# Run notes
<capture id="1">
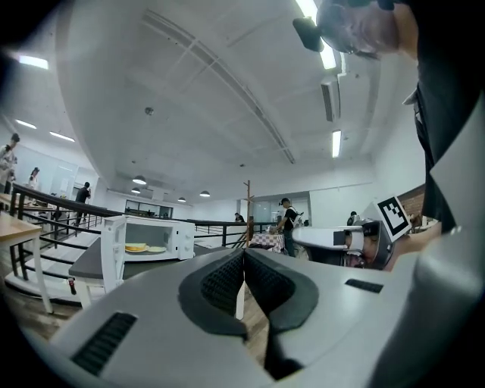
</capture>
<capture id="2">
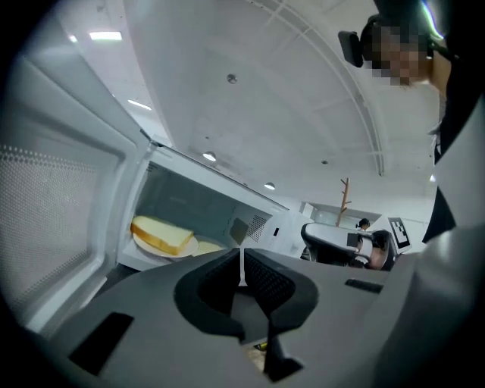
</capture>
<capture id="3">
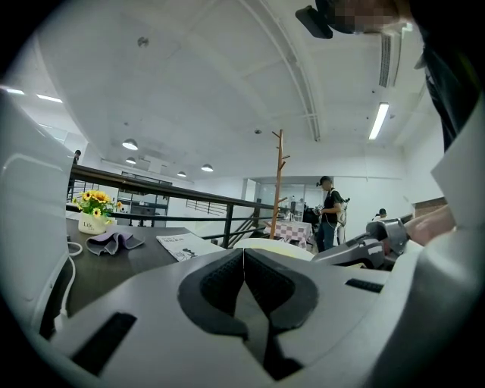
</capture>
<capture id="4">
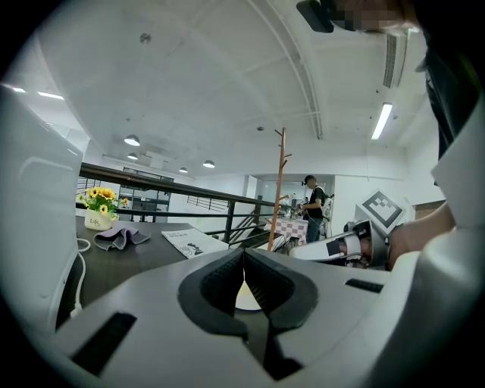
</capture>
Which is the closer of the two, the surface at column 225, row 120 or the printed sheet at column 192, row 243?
the printed sheet at column 192, row 243

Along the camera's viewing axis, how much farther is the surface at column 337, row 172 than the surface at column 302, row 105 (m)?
roughly 0.61 metres

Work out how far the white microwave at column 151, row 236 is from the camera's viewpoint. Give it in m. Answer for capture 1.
roughly 0.71 metres

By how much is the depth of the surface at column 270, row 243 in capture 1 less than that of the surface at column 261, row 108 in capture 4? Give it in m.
0.39 metres

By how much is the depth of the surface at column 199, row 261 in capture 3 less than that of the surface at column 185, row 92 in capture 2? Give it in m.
1.88 metres

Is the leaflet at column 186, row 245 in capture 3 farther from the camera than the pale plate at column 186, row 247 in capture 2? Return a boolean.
true

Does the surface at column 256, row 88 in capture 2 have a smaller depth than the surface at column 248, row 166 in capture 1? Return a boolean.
true

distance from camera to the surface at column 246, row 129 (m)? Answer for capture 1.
roughly 3.05 metres

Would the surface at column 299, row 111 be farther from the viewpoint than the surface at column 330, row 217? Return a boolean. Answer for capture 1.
false

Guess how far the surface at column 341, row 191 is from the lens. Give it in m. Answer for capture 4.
roughly 2.81 metres

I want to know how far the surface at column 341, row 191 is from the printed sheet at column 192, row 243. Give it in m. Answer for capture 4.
roughly 3.96 metres

